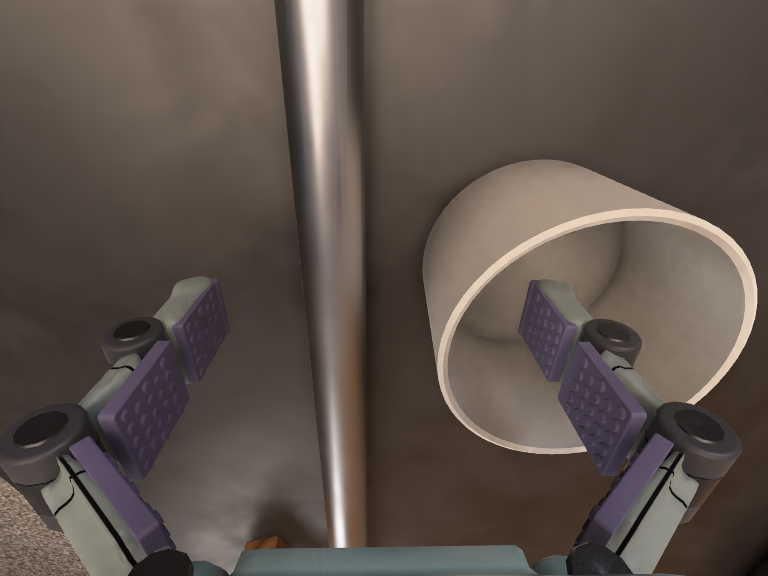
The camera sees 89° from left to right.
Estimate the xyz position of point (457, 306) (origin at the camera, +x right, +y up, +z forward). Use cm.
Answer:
(2.0, -0.5, 10.5)

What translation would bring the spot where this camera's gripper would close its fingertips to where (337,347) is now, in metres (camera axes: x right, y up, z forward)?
(-0.016, -0.019, 0.022)

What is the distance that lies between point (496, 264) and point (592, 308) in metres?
0.102

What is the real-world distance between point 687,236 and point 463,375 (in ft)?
0.272

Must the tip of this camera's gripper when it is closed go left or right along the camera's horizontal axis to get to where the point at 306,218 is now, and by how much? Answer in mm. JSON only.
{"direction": "left", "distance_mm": 24}

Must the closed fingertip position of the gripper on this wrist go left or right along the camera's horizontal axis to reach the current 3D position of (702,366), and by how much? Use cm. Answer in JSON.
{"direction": "right", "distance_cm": 10.4}

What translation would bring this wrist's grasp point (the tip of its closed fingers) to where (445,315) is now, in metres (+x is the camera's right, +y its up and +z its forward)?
(0.020, -0.002, -0.029)

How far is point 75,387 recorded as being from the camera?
0.669 feet

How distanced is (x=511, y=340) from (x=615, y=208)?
102 millimetres

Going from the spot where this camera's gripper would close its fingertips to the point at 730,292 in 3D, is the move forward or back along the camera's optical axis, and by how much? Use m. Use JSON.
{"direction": "back", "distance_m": 0.030}

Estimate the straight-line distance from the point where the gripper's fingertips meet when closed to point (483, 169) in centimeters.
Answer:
6.7

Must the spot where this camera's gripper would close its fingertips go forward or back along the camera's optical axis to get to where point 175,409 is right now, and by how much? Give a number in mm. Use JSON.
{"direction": "back", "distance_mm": 34}

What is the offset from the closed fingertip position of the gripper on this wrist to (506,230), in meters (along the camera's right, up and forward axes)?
(0.036, 0.021, -0.034)

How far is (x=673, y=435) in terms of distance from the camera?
0.079m

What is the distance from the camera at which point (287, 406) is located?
21.4cm

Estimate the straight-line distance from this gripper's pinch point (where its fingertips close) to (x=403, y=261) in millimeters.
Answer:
37

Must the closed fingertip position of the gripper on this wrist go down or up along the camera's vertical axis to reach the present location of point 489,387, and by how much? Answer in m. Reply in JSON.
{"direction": "down", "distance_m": 0.034}

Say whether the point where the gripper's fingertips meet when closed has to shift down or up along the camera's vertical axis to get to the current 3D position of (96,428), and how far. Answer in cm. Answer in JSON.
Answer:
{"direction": "down", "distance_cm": 2.5}

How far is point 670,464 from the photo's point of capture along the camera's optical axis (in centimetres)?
7.4

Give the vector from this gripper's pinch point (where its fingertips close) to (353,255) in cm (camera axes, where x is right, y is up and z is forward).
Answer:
(-0.8, 1.8, 0.4)
